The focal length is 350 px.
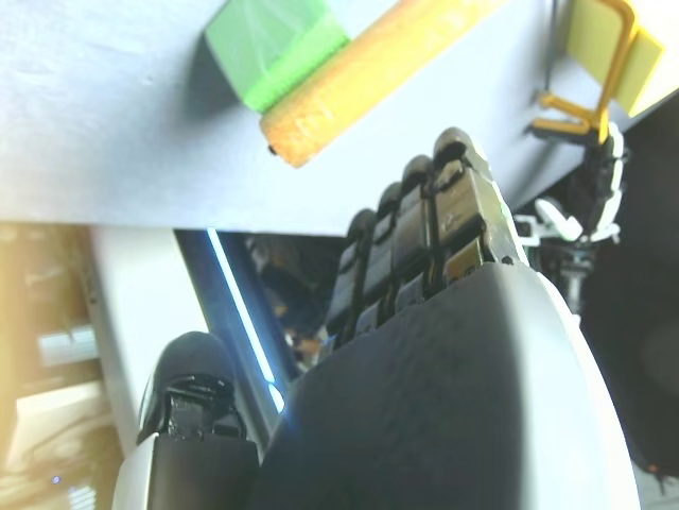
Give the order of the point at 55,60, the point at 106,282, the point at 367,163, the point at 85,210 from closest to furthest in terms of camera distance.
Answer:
1. the point at 55,60
2. the point at 85,210
3. the point at 367,163
4. the point at 106,282

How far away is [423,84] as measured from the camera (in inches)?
11.81

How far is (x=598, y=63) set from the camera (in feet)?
1.050

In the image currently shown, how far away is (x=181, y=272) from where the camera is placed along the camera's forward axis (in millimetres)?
567

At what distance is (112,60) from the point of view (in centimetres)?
16.7

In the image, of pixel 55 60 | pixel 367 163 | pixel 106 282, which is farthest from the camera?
pixel 106 282

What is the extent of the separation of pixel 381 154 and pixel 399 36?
0.720 ft

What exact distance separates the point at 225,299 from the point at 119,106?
0.412 m

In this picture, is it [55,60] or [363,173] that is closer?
[55,60]

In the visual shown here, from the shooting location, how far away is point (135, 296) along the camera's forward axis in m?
0.525

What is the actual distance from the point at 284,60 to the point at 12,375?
0.674 metres

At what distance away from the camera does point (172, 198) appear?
0.877 feet

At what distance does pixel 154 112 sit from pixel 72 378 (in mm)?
564

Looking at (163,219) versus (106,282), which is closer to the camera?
(163,219)

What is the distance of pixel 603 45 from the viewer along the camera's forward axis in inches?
11.70

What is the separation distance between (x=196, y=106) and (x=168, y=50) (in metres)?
0.038

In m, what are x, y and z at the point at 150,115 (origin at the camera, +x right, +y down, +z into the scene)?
(-0.124, -0.091, 0.202)

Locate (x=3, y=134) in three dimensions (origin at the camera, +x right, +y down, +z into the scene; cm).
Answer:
(-18.2, -6.9, 17.0)

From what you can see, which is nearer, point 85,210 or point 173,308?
point 85,210

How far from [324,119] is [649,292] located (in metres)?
0.857

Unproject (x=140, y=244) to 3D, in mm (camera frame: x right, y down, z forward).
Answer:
(-360, -43, 565)

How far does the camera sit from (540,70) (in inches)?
14.32

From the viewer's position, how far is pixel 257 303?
599 millimetres
